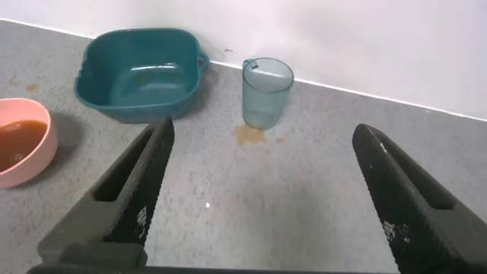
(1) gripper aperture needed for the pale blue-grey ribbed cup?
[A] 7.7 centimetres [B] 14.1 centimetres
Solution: A
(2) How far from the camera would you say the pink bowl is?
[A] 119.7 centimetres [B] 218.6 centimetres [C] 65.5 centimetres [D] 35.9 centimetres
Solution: D
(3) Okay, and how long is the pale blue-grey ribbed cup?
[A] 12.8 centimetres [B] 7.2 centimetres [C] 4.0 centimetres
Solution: A
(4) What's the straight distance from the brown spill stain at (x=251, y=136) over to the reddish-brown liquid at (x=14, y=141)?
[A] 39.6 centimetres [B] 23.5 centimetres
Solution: A
